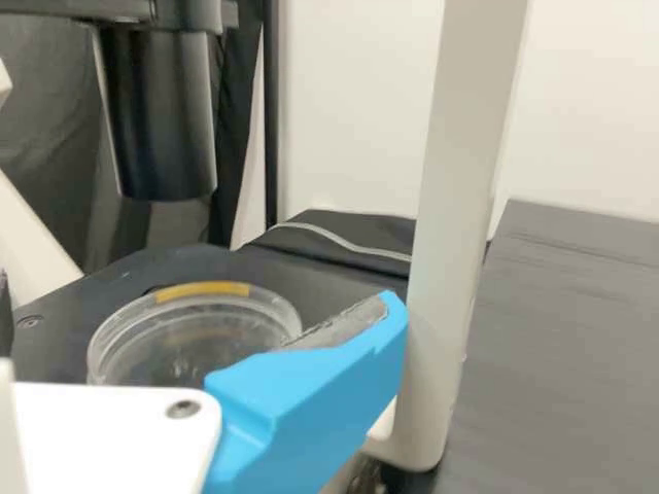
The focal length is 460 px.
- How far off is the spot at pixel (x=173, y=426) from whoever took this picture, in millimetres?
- It's roughly 62 mm from the lens.
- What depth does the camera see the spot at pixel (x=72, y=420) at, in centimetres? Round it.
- 6 cm from the camera.
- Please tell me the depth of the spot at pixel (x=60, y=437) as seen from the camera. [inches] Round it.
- Approximately 2 in.
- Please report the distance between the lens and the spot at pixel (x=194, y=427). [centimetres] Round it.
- I'd estimate 6 cm.
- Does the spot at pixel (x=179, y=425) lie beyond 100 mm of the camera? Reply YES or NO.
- NO
